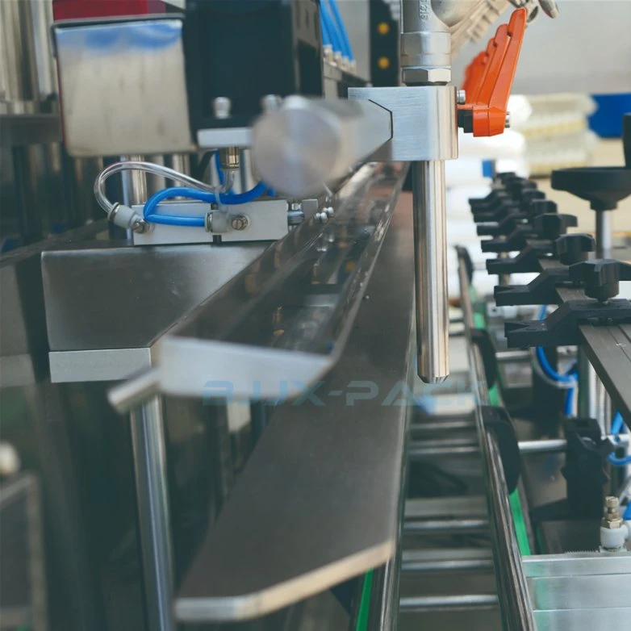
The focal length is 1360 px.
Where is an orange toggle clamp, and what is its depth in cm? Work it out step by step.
Location: (492, 80)
Edges: (474, 135), (518, 9)
Apparent size = √((518 − 474)² + (135 − 9)²) = 133 px
Actual size ≈ 8.6 cm
Depth = focal length × actual size ÷ apparent size = 1360 × 8.6 ÷ 133 = 87.9 cm
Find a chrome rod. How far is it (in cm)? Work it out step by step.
Location: (431, 269)
Edges: (428, 161), (434, 382)
Apparent size = √((434 − 428)² + (382 − 161)²) = 221 px
Actual size ≈ 12.9 cm
Depth = focal length × actual size ÷ apparent size = 1360 × 12.9 ÷ 221 = 79.4 cm
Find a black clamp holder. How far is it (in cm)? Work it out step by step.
Location: (549, 276)
Edges: (497, 305), (592, 239)
Apparent size = √((592 − 497)² + (305 − 239)²) = 116 px
Actual size ≈ 8.4 cm
Depth = focal length × actual size ÷ apparent size = 1360 × 8.4 ÷ 116 = 98.5 cm
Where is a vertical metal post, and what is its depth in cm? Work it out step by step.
Location: (603, 254)
Edges: (603, 211), (603, 433)
Apparent size = 433 − 211 = 222 px
Actual size ≈ 20.7 cm
Depth = focal length × actual size ÷ apparent size = 1360 × 20.7 ÷ 222 = 126.8 cm
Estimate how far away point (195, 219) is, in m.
0.950
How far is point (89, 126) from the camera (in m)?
0.726
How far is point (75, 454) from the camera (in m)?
0.997
